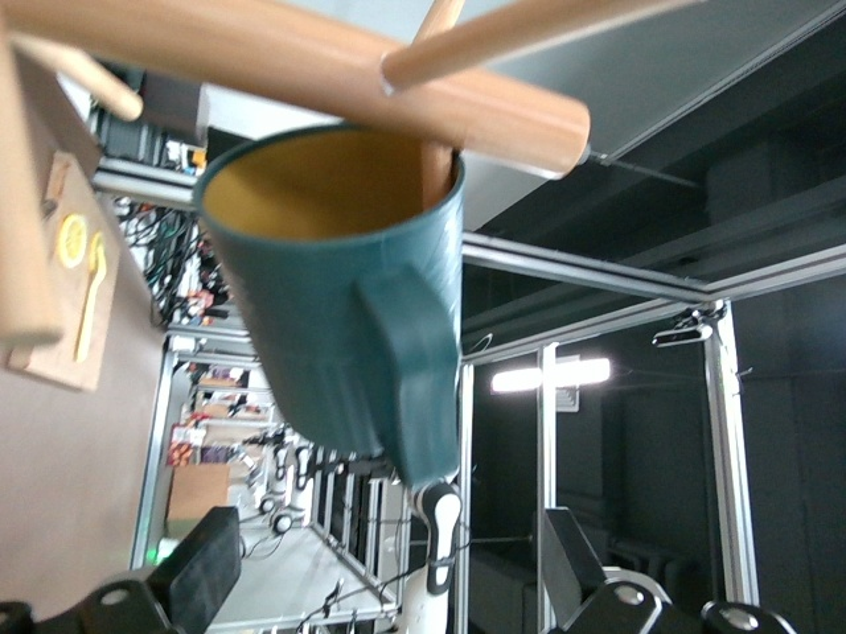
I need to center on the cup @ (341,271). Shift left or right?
Left.

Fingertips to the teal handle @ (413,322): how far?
67 mm.

